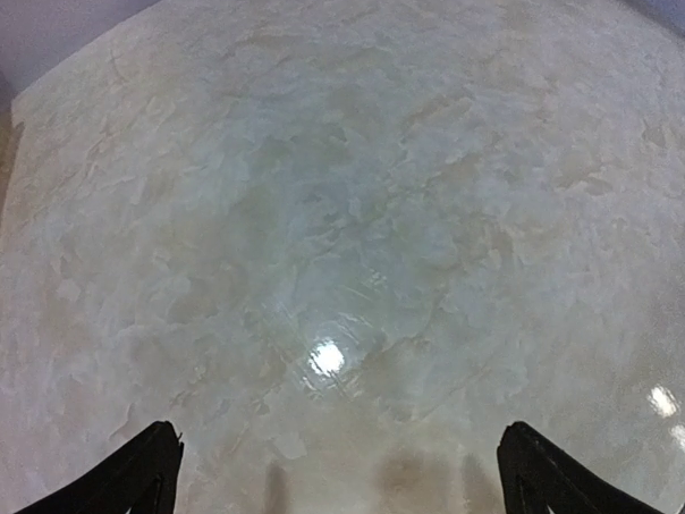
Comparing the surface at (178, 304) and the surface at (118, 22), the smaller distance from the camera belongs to the surface at (178, 304).
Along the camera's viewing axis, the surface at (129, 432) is 18.5 cm out.
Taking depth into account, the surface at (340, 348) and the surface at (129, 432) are 13.5 cm apart.
